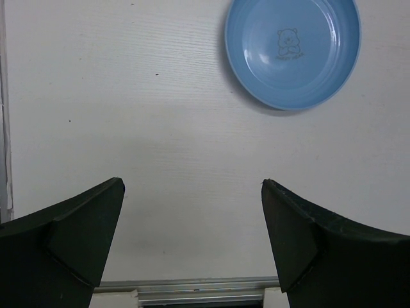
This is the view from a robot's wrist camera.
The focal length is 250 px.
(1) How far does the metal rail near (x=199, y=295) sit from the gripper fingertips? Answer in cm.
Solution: 33.5 centimeters
